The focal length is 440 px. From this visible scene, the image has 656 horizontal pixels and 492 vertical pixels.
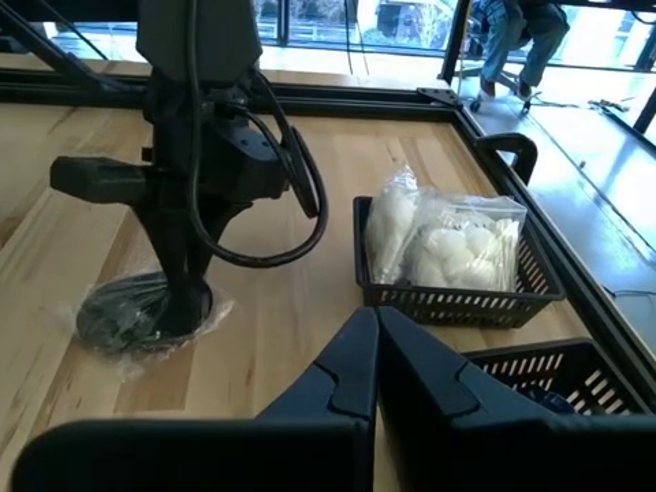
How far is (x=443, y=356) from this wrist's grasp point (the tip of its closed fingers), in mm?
33

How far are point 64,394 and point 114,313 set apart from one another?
0.200 feet

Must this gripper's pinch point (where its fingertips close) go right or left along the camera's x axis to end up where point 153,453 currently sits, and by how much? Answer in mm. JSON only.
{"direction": "left", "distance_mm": 27}

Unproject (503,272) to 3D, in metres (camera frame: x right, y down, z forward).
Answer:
(0.139, 0.021, 0.346)

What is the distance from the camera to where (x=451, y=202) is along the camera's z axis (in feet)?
1.188

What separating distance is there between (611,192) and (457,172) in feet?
7.087

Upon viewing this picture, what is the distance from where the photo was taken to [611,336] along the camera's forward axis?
0.343 metres

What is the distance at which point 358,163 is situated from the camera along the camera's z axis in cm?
55.3

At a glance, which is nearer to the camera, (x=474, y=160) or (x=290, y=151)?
(x=290, y=151)

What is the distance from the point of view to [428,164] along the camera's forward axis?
564 millimetres

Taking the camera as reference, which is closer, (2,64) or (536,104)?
(2,64)

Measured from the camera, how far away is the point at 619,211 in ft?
6.965

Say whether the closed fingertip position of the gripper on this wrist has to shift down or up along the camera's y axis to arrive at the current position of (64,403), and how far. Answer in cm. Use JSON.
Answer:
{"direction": "down", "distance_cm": 8.2}

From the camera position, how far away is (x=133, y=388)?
0.972 feet

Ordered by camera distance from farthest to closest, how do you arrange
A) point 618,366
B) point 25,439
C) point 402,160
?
point 402,160 → point 618,366 → point 25,439

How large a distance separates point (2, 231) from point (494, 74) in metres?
3.010

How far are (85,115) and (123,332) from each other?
39.3cm

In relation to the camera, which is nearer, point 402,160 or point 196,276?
point 196,276

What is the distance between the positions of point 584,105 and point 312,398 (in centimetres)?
377.4

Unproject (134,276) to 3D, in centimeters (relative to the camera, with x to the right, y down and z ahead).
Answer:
(-15.4, 2.4, 35.8)

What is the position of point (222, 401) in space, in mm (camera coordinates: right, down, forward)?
(-69, 102, 294)

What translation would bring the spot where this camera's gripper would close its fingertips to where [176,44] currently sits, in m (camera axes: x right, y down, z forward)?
(-0.092, -0.124, 0.124)

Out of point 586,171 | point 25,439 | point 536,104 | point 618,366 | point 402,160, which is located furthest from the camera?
point 536,104

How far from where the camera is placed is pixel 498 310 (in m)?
0.336

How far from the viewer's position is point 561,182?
2.293m

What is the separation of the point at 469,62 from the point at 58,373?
10.394 feet

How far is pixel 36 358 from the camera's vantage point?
12.12 inches
